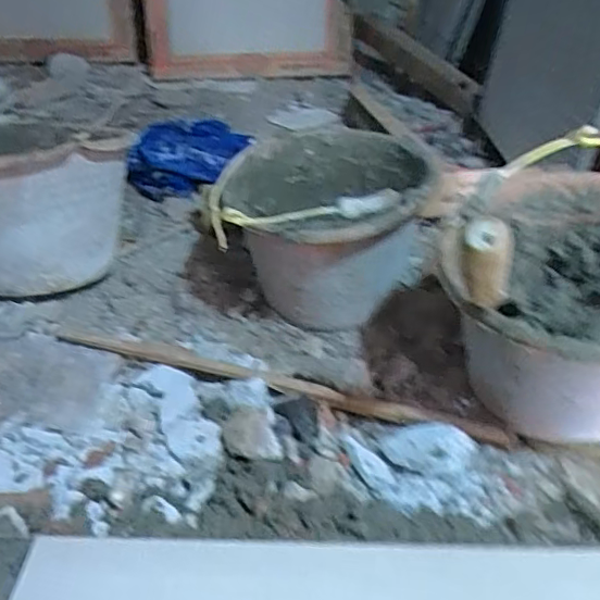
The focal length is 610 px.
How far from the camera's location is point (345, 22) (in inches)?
73.92

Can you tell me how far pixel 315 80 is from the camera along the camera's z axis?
179.7 cm

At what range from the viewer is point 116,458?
636mm

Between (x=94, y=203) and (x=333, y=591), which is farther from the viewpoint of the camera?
(x=94, y=203)

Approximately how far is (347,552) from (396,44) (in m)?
1.659

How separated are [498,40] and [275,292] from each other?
3.040ft

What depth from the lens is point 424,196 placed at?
28.04 inches

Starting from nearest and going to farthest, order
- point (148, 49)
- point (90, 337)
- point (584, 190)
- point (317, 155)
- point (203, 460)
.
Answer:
point (203, 460) → point (584, 190) → point (90, 337) → point (317, 155) → point (148, 49)

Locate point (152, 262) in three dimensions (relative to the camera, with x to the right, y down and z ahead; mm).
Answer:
(-233, -59, 960)

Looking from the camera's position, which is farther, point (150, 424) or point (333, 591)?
point (150, 424)

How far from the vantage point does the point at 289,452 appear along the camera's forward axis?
0.630 m

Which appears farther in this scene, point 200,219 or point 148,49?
point 148,49

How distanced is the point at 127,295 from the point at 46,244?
0.135 metres

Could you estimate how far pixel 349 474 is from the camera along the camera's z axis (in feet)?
2.000

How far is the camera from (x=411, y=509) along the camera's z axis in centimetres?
55.7

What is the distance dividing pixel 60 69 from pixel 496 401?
177.4 cm

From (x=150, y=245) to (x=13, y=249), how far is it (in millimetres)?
260

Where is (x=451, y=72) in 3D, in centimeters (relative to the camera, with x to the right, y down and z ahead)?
(37.3, -56.0, 149.0)

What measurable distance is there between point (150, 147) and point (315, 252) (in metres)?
0.602

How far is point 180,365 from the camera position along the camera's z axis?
73.6 cm

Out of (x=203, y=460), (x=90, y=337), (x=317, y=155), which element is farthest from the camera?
(x=317, y=155)

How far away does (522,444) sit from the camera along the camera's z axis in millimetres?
644

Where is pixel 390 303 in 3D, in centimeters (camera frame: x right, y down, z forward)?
(12.7, 0.5, 84.8)
